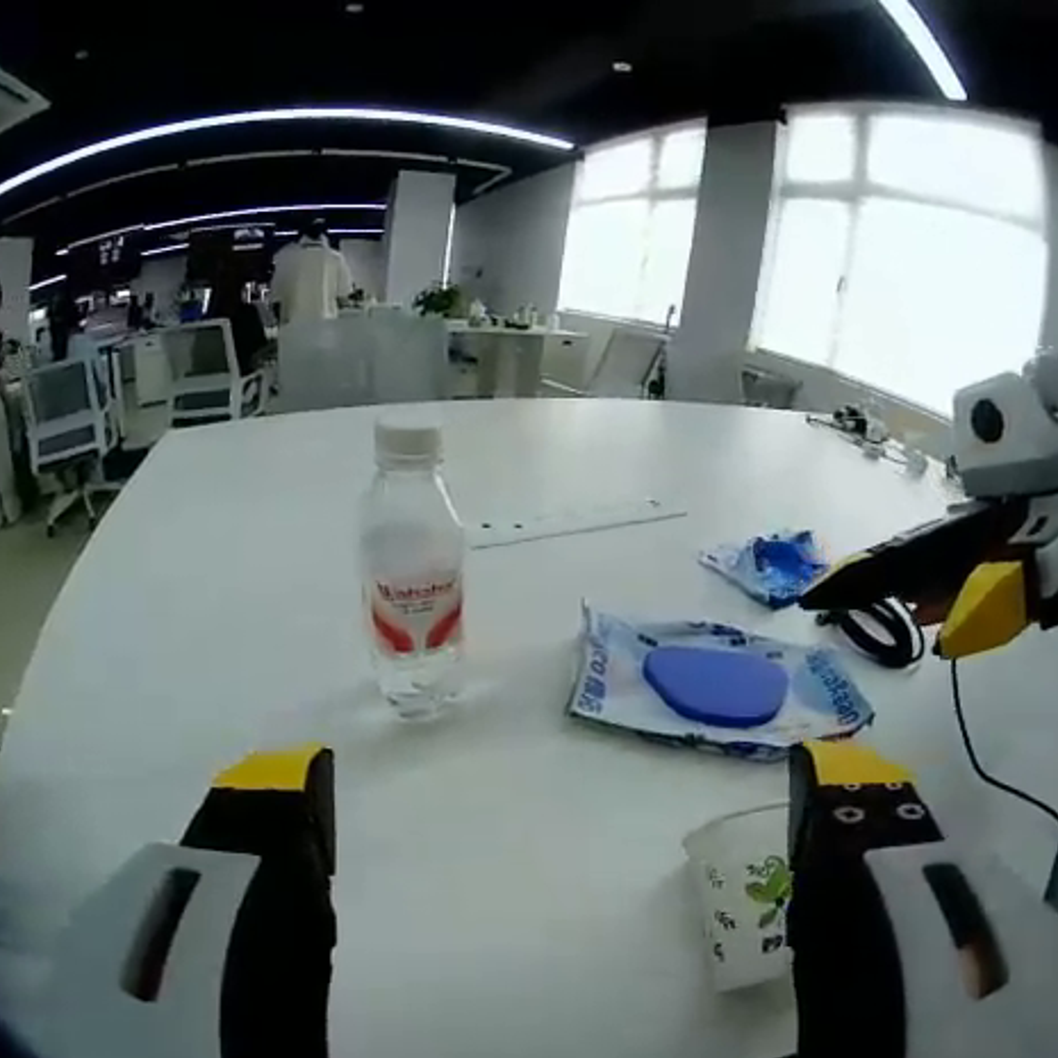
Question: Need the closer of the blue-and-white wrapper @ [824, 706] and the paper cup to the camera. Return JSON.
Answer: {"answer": "paper cup"}

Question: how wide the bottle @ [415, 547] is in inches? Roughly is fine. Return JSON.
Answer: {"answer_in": 2}

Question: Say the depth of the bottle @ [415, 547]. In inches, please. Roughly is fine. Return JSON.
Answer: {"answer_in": 8}

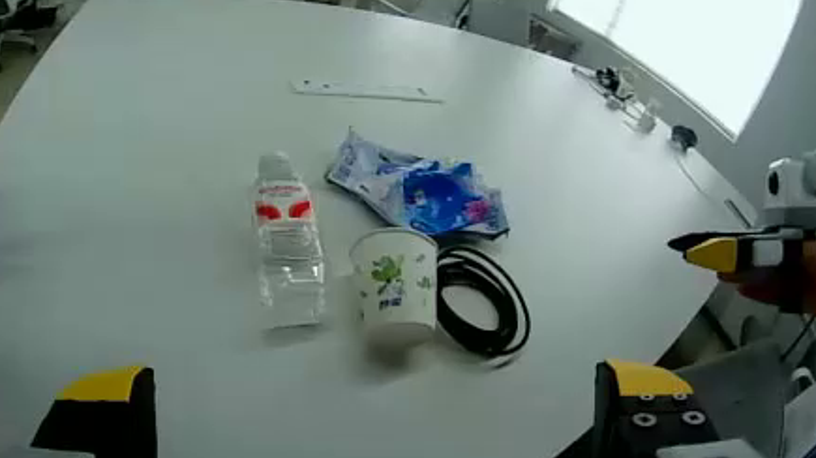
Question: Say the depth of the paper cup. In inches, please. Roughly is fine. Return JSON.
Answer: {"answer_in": 12}

